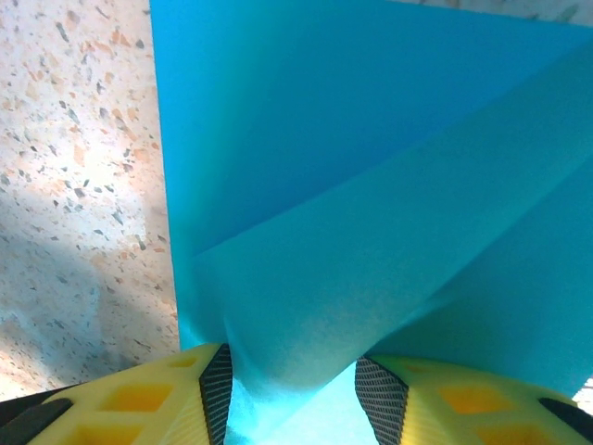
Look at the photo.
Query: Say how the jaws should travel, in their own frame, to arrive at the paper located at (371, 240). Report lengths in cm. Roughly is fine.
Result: right 1 cm, up 4 cm, back 1 cm
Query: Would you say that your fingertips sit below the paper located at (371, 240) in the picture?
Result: yes
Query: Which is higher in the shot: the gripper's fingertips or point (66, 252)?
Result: point (66, 252)
